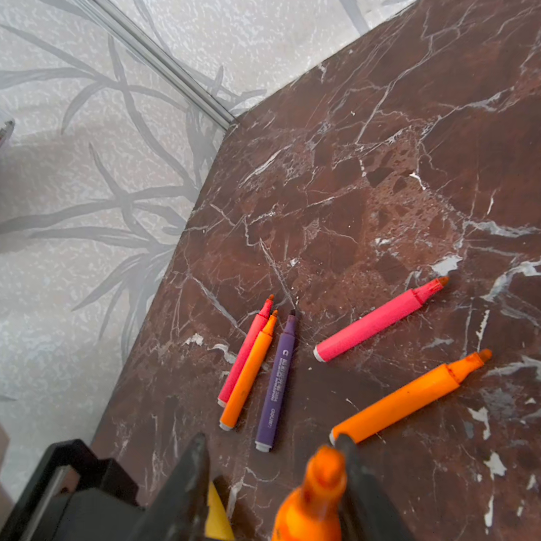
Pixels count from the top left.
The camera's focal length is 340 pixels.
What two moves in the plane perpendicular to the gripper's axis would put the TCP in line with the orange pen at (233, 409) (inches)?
1.2 inches left, 7.9 inches down
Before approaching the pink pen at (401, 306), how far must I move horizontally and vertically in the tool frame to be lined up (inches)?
4.2 inches right, 2.5 inches down
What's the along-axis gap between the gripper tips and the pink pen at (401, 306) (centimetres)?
About 15.2 centimetres
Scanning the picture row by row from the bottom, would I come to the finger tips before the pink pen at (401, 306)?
Yes
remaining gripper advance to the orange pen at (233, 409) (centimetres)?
About 18.2 centimetres
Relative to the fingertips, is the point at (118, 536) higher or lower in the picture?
Lower
